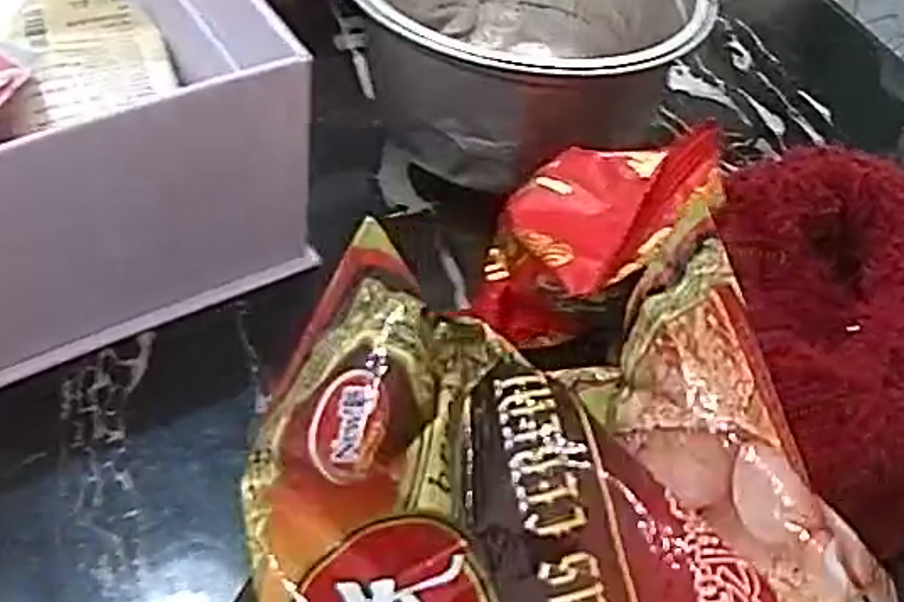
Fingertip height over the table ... 6 cm
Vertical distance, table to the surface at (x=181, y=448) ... 0 cm
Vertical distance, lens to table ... 17 cm
